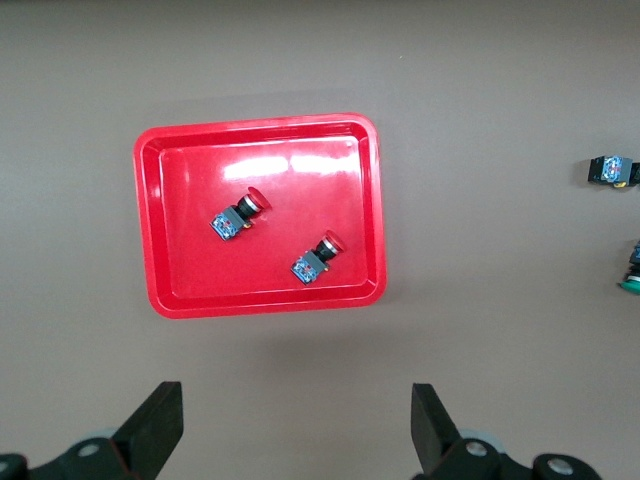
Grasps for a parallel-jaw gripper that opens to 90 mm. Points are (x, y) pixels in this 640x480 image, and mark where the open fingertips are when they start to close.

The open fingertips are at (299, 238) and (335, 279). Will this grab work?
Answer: Yes

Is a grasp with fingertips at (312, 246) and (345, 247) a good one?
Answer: No

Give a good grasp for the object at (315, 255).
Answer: [[305, 243], [331, 272]]

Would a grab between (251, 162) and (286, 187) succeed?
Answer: No

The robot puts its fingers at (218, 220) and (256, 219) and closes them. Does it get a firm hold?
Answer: No

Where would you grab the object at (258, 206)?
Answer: [[227, 199], [257, 231]]

